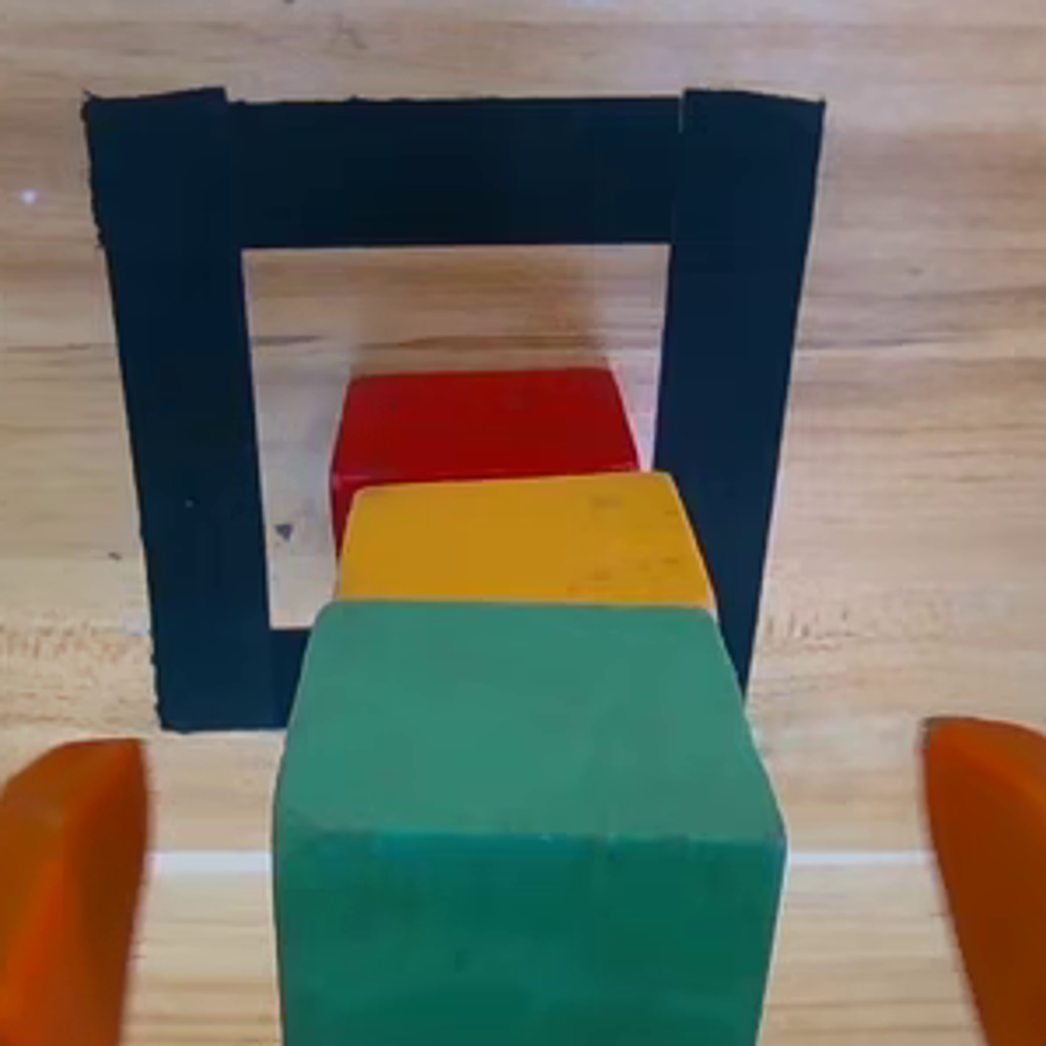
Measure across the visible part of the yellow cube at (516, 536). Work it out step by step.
Physical size ≈ 3.9 cm
Edge pixels: (348, 533), (694, 540)
Apparent size = √((694 − 348)² + (540 − 533)²) = 346 px
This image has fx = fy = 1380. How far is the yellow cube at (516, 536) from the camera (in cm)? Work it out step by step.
Distance from the camera = focal length × physical size ÷ apparent size = 1380 × 3.9 ÷ 346 = 15.6 cm
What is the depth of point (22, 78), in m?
0.188
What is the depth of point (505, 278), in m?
0.202
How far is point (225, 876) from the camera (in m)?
0.259
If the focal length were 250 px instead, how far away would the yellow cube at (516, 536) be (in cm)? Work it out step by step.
Distance from the camera = focal length × physical size ÷ apparent size = 250 × 3.9 ÷ 346 = 2.8 cm
